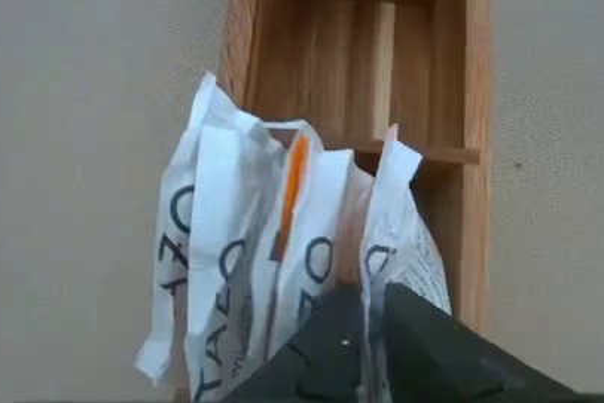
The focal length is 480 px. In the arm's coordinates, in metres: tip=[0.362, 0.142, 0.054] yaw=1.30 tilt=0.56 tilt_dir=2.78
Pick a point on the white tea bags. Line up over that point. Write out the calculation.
White tea bags: pixel (223, 293)
Going straight down, the gripper lands at: (349, 309)
Gap right in the image ≈ -0.033 m
Gap up in the image ≈ 0.001 m
Image right, in the arm's axes = (cos(yaw), sin(yaw)) = (cos(1.30), sin(1.30)) = (0.267, 0.964)
Image up, in the arm's axes = (-sin(yaw), cos(yaw)) = (-0.964, 0.267)
Move = gap right × image right + gap up × image up = -0.033 × (0.267, 0.964) + 0.001 × (-0.964, 0.267) = (-0.010, -0.032) m
Target = tip + move = (0.362, 0.142) + (-0.010, -0.032) = (0.352, 0.110) m
Distance to move = √((-0.010)² + (-0.032)²) = 0.034 m
Already lined up (within 0.02 m)? 0.034 ≥ 0.02, so no
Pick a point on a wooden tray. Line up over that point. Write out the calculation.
Wooden tray: pixel (472, 130)
Going straight down, the gripper lands at: (349, 309)
Gap right in the image ≈ 0.030 m
Gap up in the image ≈ 0.049 m
Image right, in the arm's axes = (cos(yaw), sin(yaw)) = (cos(1.30), sin(1.30)) = (0.267, 0.964)
Image up, in the arm's axes = (-sin(yaw), cos(yaw)) = (-0.964, 0.267)
Move = gap right × image right + gap up × image up = 0.030 × (0.267, 0.964) + 0.049 × (-0.964, 0.267) = (-0.039, 0.042) m
Target = tip + move = (0.362, 0.142) + (-0.039, 0.042) = (0.323, 0.184) m
Distance to move = √((-0.039)² + 0.042²) = 0.057 m
Already lined up (within 0.02 m)? 0.057 ≥ 0.02, so no
